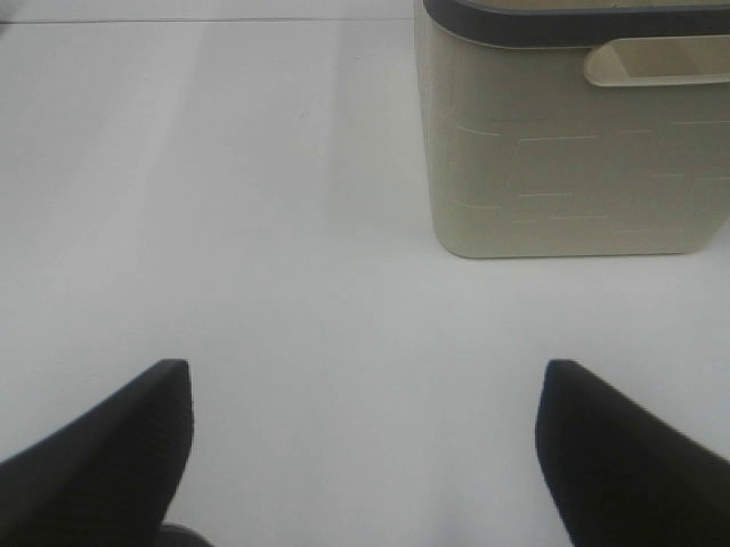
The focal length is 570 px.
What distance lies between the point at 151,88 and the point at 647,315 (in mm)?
468

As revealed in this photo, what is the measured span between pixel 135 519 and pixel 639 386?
0.327 m

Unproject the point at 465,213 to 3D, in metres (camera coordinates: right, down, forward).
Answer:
(0.065, -0.026, 0.369)

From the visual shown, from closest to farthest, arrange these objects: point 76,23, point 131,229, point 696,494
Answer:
point 696,494
point 131,229
point 76,23

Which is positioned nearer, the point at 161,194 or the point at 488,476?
the point at 488,476

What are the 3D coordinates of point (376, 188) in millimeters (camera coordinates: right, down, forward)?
(10, -53, 463)

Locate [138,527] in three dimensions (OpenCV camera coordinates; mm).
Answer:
(-37, 45, 95)

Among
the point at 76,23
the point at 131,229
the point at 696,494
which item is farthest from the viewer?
the point at 76,23

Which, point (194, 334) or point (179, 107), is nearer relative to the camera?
point (194, 334)

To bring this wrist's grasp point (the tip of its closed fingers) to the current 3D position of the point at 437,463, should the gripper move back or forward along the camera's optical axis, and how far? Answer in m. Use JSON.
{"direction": "forward", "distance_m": 0.201}

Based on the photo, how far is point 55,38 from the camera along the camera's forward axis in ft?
1.975

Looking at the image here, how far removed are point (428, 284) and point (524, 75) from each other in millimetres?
170

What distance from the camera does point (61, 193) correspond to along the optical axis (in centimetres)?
45.6

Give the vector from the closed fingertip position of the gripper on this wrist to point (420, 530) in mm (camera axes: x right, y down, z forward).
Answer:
(28, 112, 178)

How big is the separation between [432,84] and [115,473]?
0.862 ft

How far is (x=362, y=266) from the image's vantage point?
0.412 meters

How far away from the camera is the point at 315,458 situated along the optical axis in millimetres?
323

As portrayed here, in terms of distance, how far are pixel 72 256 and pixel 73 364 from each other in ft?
0.299

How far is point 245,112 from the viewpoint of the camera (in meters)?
0.525

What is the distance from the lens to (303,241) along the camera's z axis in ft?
1.403

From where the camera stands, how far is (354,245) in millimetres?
425

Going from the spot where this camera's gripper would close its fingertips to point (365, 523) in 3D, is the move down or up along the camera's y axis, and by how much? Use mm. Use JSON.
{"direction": "down", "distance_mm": 110}

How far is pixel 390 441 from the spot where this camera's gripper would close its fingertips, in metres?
0.223

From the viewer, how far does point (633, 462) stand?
0.278 feet

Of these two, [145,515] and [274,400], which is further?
[274,400]

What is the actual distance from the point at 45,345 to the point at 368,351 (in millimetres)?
207

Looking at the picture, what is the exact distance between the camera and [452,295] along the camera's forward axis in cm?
39.5
